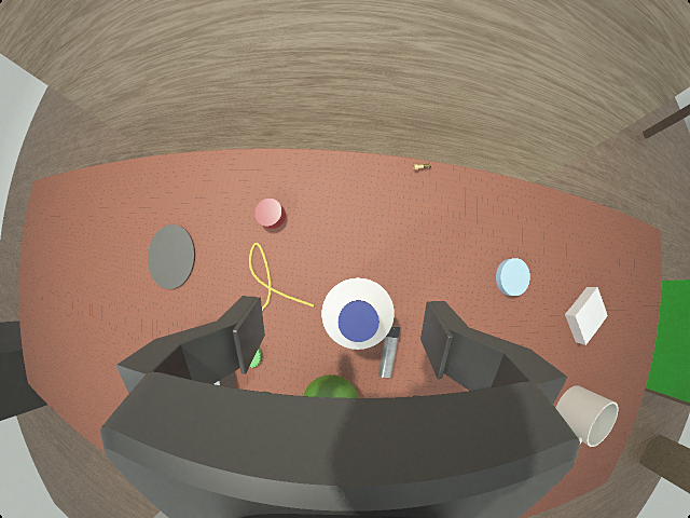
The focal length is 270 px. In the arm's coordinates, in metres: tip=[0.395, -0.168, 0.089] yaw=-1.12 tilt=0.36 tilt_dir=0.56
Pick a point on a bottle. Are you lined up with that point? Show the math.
Bottle: at (358, 313)
Going straight down, the gripper lands at: (346, 308)
Offset right in the image ≈ 0.008 m
Offset up in the image ≈ -0.004 m
Image right, in the arm's axes = (cos(yaw), sin(yaw)) = (cos(-1.12), sin(-1.12)) = (0.436, -0.900)
Image up, in the arm's axes = (-sin(yaw), cos(yaw)) = (0.900, 0.436)
Move = offset right × image right + offset up × image up = 0.008 × (0.436, -0.900) + (-0.004) × (0.900, 0.436) = (0.000, -0.009) m
Goal = tip + move = (0.395, -0.168) + (0.000, -0.009) = (0.395, -0.177) m
Length of the move = √(0.000² + (-0.009)²) = 0.009 m
Lined up (within 0.02 m)? 0.009 < 0.02, so yes
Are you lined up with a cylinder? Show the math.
Cylinder: at (270, 214)
Going straight down, the gripper lands at: (346, 308)
Offset right in the image ≈ -0.102 m
Offset up in the image ≈ 0.097 m
Image right, in the arm's axes = (cos(yaw), sin(yaw)) = (cos(-1.12), sin(-1.12)) = (0.436, -0.900)
Image up, in the arm's axes = (-sin(yaw), cos(yaw)) = (0.900, 0.436)
Move = offset right × image right + offset up × image up = -0.102 × (0.436, -0.900) + 0.097 × (0.900, 0.436) = (0.043, 0.134) m
Goal = tip + move = (0.395, -0.168) + (0.043, 0.134) = (0.438, -0.034) m
Length of the move = √(0.043² + 0.134²) = 0.141 m
Lined up (within 0.02 m)? 0.141 ≥ 0.02, so no
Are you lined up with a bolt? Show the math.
Bolt: at (421, 166)
Going straight down, the gripper lands at: (346, 308)
Offset right in the image ≈ 0.090 m
Offset up in the image ≈ 0.169 m
Image right, in the arm's axes = (cos(yaw), sin(yaw)) = (cos(-1.12), sin(-1.12)) = (0.436, -0.900)
Image up, in the arm's axes = (-sin(yaw), cos(yaw)) = (0.900, 0.436)
Move = offset right × image right + offset up × image up = 0.090 × (0.436, -0.900) + 0.169 × (0.900, 0.436) = (0.191, -0.007) m
Goal = tip + move = (0.395, -0.168) + (0.191, -0.007) = (0.586, -0.175) m
Length of the move = √(0.191² + (-0.007)²) = 0.191 m
Lined up (within 0.02 m)? 0.191 ≥ 0.02, so no
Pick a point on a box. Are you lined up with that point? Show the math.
Box: at (587, 315)
Going straight down, the gripper lands at: (346, 308)
Offset right in the image ≈ 0.366 m
Offset up in the image ≈ -0.035 m
Image right, in the arm's axes = (cos(yaw), sin(yaw)) = (cos(-1.12), sin(-1.12)) = (0.436, -0.900)
Image up, in the arm's axes = (-sin(yaw), cos(yaw)) = (0.900, 0.436)
Move = offset right × image right + offset up × image up = 0.366 × (0.436, -0.900) + (-0.035) × (0.900, 0.436) = (0.128, -0.345) m
Goal = tip + move = (0.395, -0.168) + (0.128, -0.345) = (0.523, -0.513) m
Length of the move = √(0.128² + (-0.345)²) = 0.368 m
Lined up (within 0.02 m)? 0.368 ≥ 0.02, so no
